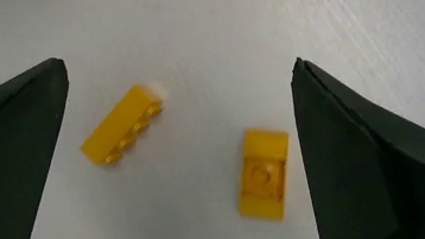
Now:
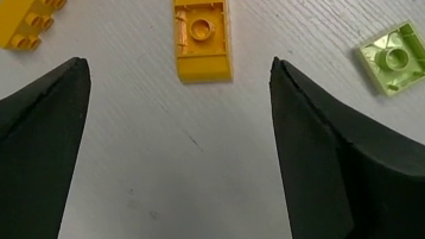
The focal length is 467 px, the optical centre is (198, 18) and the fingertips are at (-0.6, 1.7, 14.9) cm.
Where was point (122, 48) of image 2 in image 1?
[192, 173]
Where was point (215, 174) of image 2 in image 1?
out of view
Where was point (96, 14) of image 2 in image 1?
[173, 141]
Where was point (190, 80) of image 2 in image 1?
[247, 214]
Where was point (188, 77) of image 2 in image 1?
[245, 211]
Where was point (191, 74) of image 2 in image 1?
[249, 209]
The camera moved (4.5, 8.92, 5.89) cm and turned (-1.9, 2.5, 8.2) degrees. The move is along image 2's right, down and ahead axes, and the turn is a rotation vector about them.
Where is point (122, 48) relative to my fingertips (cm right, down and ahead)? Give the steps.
In image 1: (192, 173)
Lens distortion: small
Without the rotation = (192, 173) rotated by (1.9, -2.5, -8.2) degrees = (193, 157)
Parallax in y = 157 - 48 = 109 px
Pixels from centre = 157 - 18 = 139 px
Depth = (focal length * move down - pixels from centre * move ahead) / parallax = (467 * 8.92 - 139 * 5.89) / 109 = (4165.64 - 818.71) / 109 = 3346.93 / 109 = 30.7 cm
Right of the camera = (x - centre x) * depth / focal length = (122 - 198) * 30.7 / 467 = -5.0 cm
Down from the camera = (y - centre y) * depth / focal length = (48 - 18) * 30.7 / 467 = 2.0 cm
From the fingertips = (right, down, depth) - fingertips = (-5.0, 2.0, 30.7) - (-0.6, 1.7, 14.9) = (-4.4, 0.3, 15.8) cm
If I closed now, would that point be between the fingertips? no
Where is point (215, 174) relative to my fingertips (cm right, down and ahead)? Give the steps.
In image 1: out of view, so can't triangulate
Estimated depth ≈ 28.6 cm
Right of the camera = (x - centre x) * depth / focal length = (215 - 198) * 28.6 / 467 = 1.0 cm
Down from the camera = (y - centre y) * depth / focal length = (174 - 18) * 28.6 / 467 = 9.6 cm
From the fingertips = (right, down, depth) - fingertips = (1.0, 9.6, 28.6) - (-0.6, 1.7, 14.9) = (1.6, 7.9, 13.7) cm
If I closed now, would that point be between the fingertips? no
